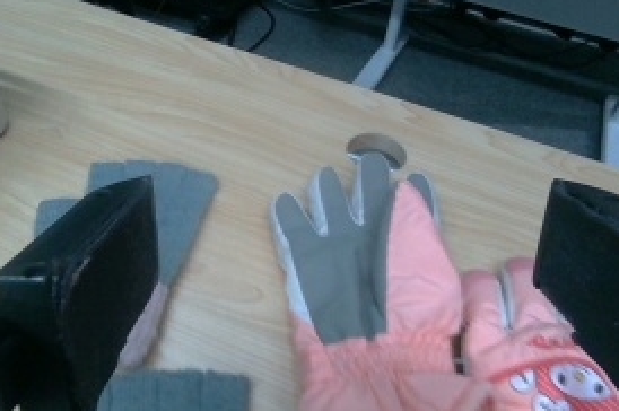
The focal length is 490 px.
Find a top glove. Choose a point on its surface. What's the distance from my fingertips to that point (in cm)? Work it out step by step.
Where the fingertips would meet: at (336, 211), depth ~ 11.2 cm
Top glove: at (373, 285), depth ~ 26.9 cm
Forward = object depth - fingertip depth = 26.9 - 11.2 = 15.7 cm
Right of the fingertips ~ 3.3 cm
Down from the fingertips ~ 5.0 cm
Total distance = sqrt(forward**2 + right**2 + down**2) = sqrt(15.7**2 + 3.3**2 + 5.0**2) = 16.8 cm
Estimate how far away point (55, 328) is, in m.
0.063
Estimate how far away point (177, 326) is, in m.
0.282
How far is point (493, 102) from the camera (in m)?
1.524
